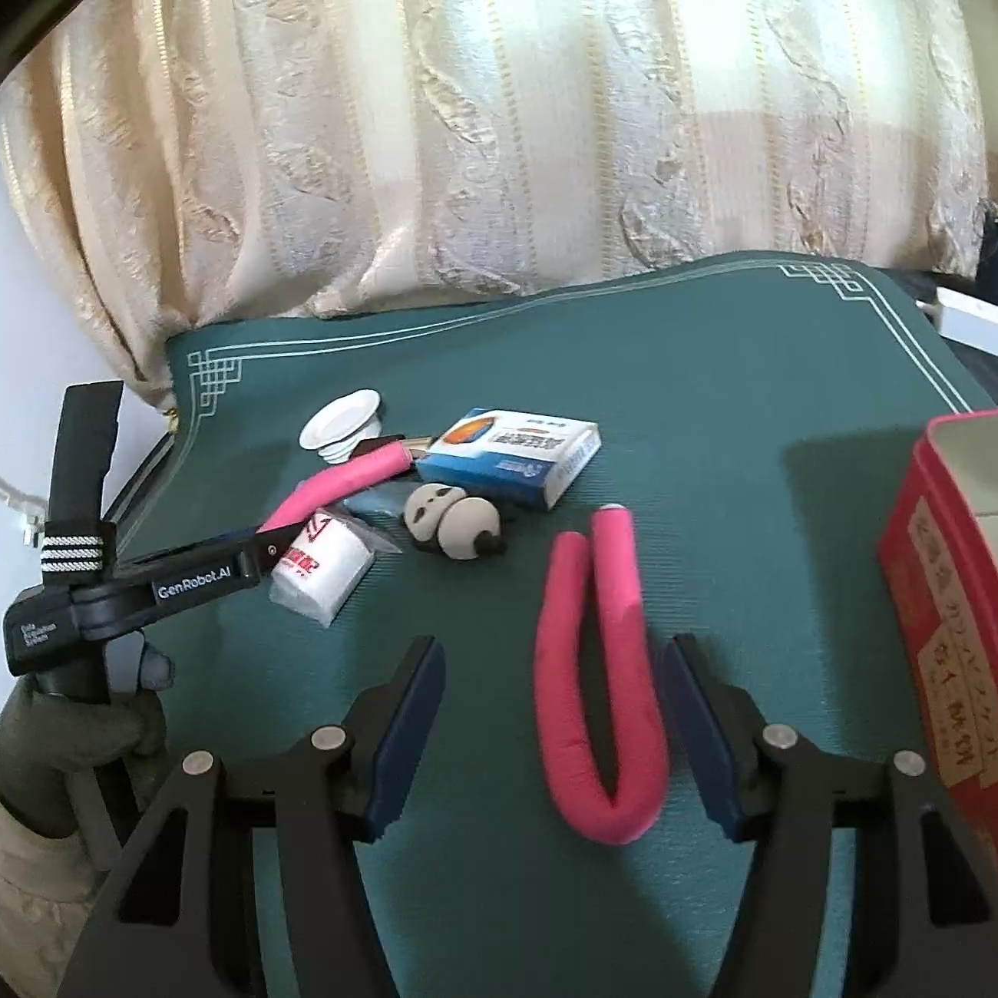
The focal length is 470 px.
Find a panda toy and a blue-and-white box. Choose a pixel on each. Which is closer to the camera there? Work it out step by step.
Panda toy: pixel (451, 523), depth ≈ 19.7 cm
Blue-and-white box: pixel (513, 454), depth ≈ 22.4 cm
Compare the depths: 19.7 < 22.4
Closer: panda toy
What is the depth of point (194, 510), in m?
0.333
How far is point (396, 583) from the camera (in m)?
0.212
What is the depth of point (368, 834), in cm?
6.1
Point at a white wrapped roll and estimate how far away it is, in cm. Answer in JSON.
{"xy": [325, 565], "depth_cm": 19.4}
